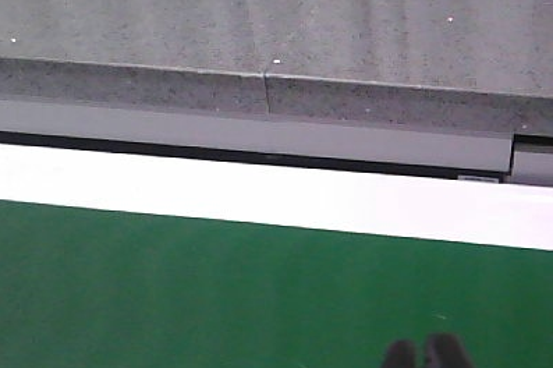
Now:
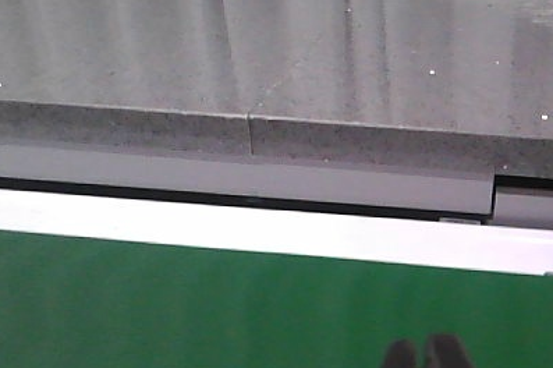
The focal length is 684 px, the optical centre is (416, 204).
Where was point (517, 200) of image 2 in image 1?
[537, 157]
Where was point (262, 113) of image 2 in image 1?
[278, 71]
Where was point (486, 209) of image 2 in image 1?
[505, 167]
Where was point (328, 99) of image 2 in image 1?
[344, 54]
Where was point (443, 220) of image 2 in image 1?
[462, 179]
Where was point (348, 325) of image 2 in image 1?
[368, 306]
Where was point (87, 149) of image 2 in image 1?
[105, 107]
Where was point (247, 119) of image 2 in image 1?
[263, 77]
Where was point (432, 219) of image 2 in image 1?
[451, 177]
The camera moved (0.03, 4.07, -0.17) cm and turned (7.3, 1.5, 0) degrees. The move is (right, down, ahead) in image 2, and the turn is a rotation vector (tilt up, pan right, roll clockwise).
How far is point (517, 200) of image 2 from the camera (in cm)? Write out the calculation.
Match in image 1: (537, 157)
Lens distortion: small
Without the rotation = (537, 157) rotated by (-7.3, -1.5, 0) degrees = (519, 244)
Parallax in y = 244 - 200 = 44 px
Pixels from centre = 244 - 204 = 40 px
Depth = (focal length * move down - pixels from centre * move ahead) / parallax = (684 * 4.07 - 40 * (-0.17)) / 44 = (2783.88 - (-6.8)) / 44 = 2790.68 / 44 = 63.4 cm
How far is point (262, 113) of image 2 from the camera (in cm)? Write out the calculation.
Match in image 1: (278, 71)
Lens distortion: small
Without the rotation = (278, 71) rotated by (-7.3, -1.5, 0) degrees = (262, 159)
Parallax in y = 159 - 113 = 46 px
Pixels from centre = 159 - 204 = -45 px
Depth = (focal length * move down - pixels from centre * move ahead) / parallax = (684 * 4.07 - (-45) * (-0.17)) / 46 = (2783.88 - 7.65) / 46 = 2776.23 / 46 = 60.4 cm
